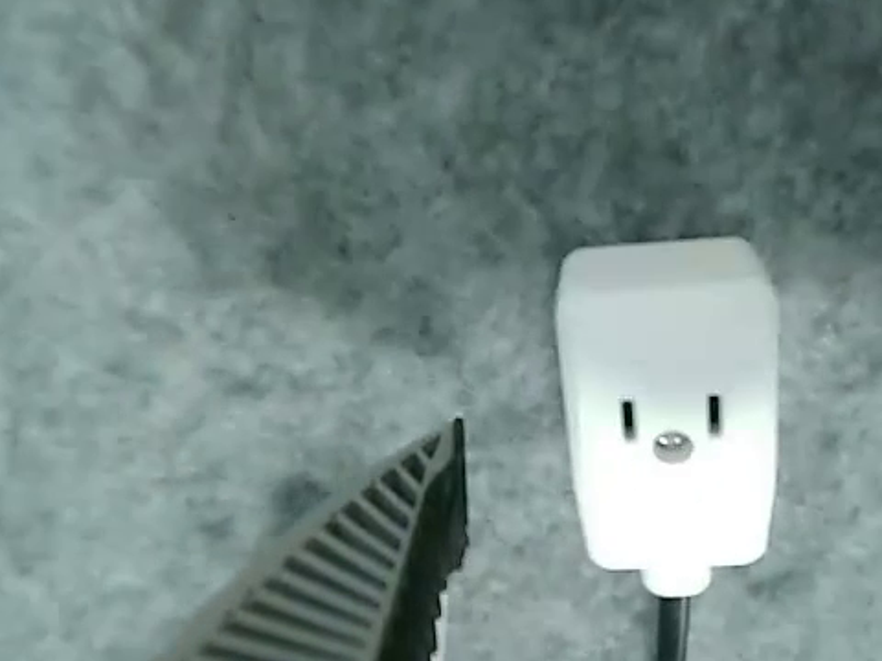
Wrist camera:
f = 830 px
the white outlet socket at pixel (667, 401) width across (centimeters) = 3.0
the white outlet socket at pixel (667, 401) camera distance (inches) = 4.7
